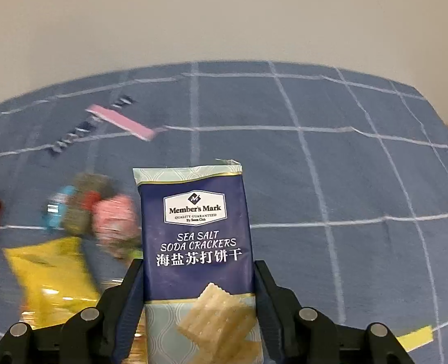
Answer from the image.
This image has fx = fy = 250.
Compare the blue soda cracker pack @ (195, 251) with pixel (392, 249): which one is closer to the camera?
the blue soda cracker pack @ (195, 251)
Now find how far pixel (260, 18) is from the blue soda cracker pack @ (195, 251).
37.7 centimetres
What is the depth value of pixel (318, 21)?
33.4 centimetres
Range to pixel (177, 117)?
30.4 centimetres
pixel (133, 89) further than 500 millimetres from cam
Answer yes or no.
no
